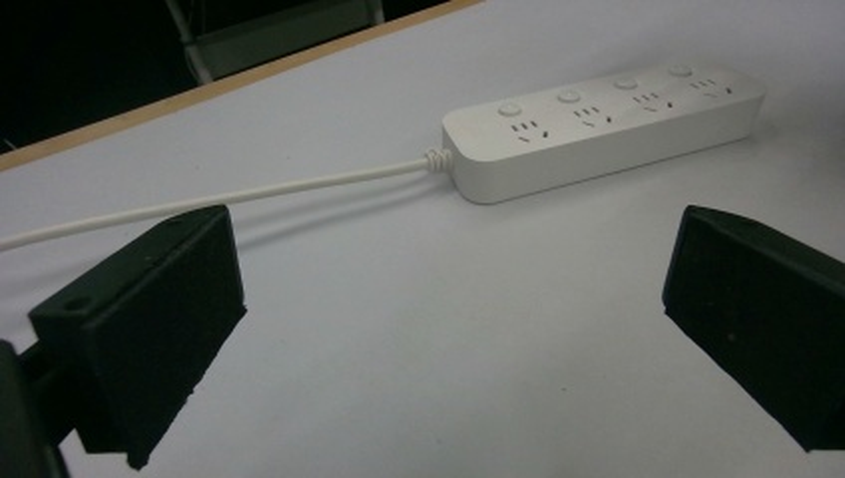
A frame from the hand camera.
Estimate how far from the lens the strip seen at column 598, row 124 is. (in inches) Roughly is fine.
roughly 10 in
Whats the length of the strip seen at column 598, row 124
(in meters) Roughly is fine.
roughly 0.20 m
